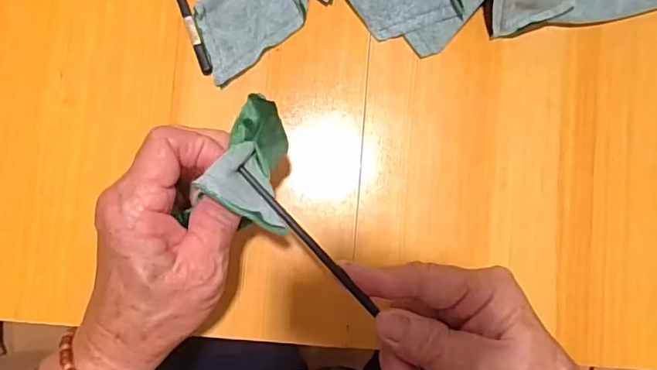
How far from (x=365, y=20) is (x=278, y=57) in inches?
2.60

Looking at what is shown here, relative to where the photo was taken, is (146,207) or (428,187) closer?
(146,207)

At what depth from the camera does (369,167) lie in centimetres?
36.0

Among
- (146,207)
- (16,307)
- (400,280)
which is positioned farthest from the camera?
(16,307)

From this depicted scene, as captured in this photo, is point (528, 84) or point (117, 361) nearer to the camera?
point (117, 361)

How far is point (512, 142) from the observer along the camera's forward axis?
363 mm

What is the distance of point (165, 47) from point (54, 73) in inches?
3.11

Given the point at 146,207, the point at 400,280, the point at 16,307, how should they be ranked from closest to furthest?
1. the point at 146,207
2. the point at 400,280
3. the point at 16,307

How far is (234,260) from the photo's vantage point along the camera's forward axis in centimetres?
35.4

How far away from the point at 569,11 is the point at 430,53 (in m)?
0.097

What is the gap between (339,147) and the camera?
361mm

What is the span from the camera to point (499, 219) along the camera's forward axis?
35.9 centimetres

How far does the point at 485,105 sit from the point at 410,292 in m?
0.157

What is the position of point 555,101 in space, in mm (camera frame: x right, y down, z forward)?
(159, -59, 364)

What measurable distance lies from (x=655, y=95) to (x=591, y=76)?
0.047 metres

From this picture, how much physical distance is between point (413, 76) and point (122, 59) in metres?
0.202

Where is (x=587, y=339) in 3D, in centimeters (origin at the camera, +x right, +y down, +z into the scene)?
(17.8, 10.6, 35.5)

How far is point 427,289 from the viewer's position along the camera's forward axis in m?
0.276

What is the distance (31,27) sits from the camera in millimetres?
360

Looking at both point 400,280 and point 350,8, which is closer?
point 400,280

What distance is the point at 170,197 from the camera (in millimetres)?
264

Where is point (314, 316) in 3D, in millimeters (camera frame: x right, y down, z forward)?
(-10, 90, 354)

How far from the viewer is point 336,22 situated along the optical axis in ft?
1.194
